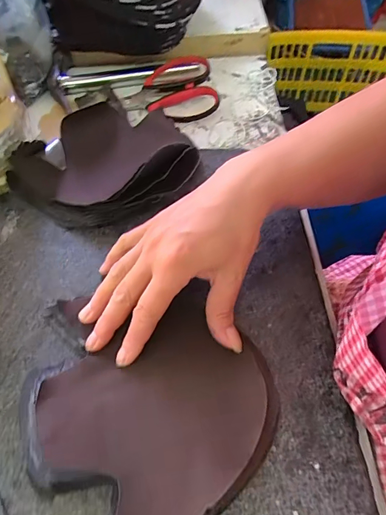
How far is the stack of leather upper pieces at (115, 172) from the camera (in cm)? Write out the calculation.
Endpoints: (32, 206), (174, 122)
Physical span: about 17.9 cm
Span in the image = sqrt((174 - 32)^2 + (206 - 122)^2) = 165 px
Focal length: about 370 px
Distance from the camera = focal length * physical span / span in the image = 370 * 17.9 / 165 = 40.1 cm
